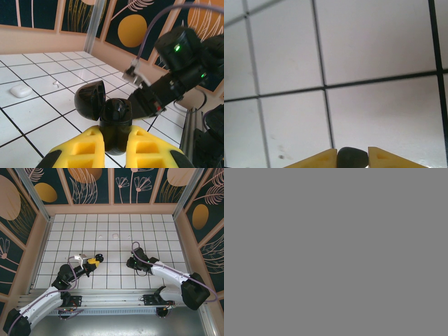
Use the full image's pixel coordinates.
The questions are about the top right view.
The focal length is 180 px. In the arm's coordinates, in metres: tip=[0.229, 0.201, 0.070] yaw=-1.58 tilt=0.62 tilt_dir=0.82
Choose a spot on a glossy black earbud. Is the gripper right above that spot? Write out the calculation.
Glossy black earbud: at (351, 160)
Going straight down, the gripper lands at: (352, 158)
Gap right in the image ≈ 0.001 m
Gap up in the image ≈ 0.000 m
Image right, in the arm's axes = (cos(yaw), sin(yaw)) = (cos(-1.58), sin(-1.58)) = (-0.009, -1.000)
Image up, in the arm's axes = (-sin(yaw), cos(yaw)) = (1.000, -0.009)
Move = gap right × image right + gap up × image up = 0.001 × (-0.009, -1.000) + 0.000 × (1.000, -0.009) = (0.000, -0.001) m
Goal = tip + move = (0.229, 0.201) + (0.000, -0.001) = (0.229, 0.200) m
Length of the move = √(0.000² + (-0.001)²) = 0.001 m
Lined up (within 0.02 m)? 0.001 < 0.02, so yes
